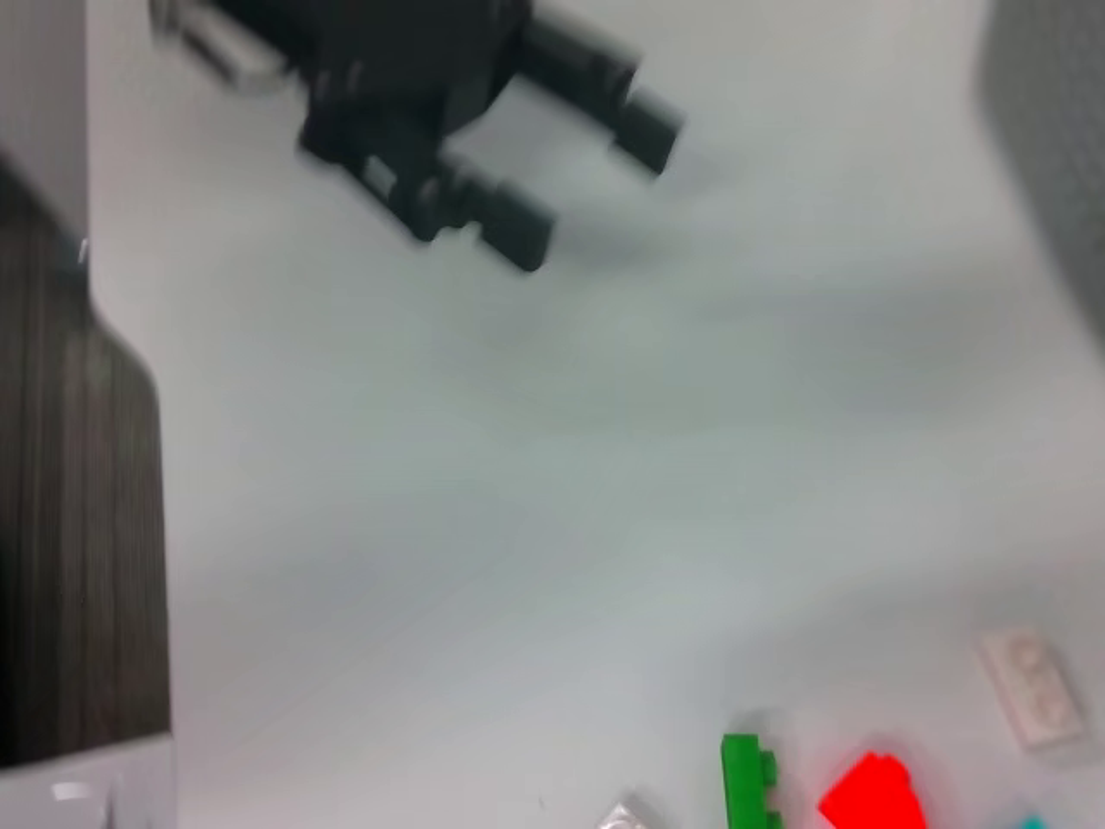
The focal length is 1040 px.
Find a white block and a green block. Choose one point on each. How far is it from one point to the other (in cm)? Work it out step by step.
White block: pixel (1035, 683), depth: about 29.9 cm
Green block: pixel (751, 779), depth: about 28.6 cm
Gap across the image: about 8.5 cm
Depth gap = 29.9 - 28.6 = 1.3 cm
Straight-line distance = sqrt(gap across the image^2 + depth gap^2) = sqrt(8.5^2 + 1.3^2) = 8.6 cm
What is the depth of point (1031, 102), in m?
0.349
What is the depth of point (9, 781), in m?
0.866
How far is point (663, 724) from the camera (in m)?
0.308
